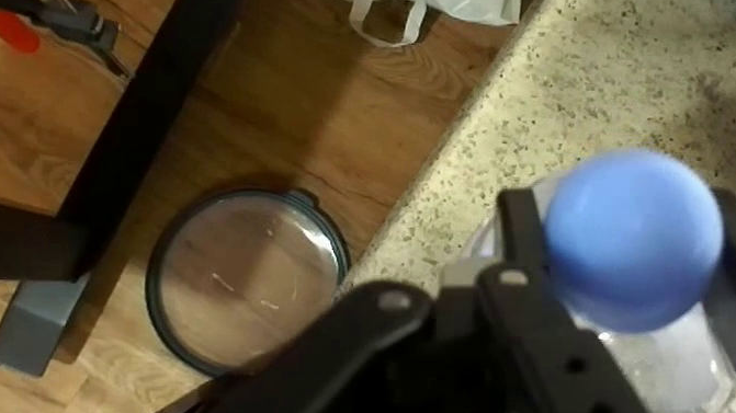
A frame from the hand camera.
The z-distance from the camera to the blue cap at (633,241) is 0.14 metres.
From the blue cap at (633,241) to the spot at pixel (252,8) it is 1.23 metres.
Along the camera's viewing axis, the spot at pixel (578,379) is 0.09 metres out.
The spot at pixel (111,279) lies at a distance from the spot at pixel (309,201) of about 0.31 metres.
The spot at pixel (298,172) has a depth from the camera of 1.29 metres.
Of the spot at pixel (644,276) and the spot at pixel (111,279), the one with the larger depth is the spot at pixel (111,279).
The spot at pixel (252,8) appears at a camera distance of 1.31 metres.
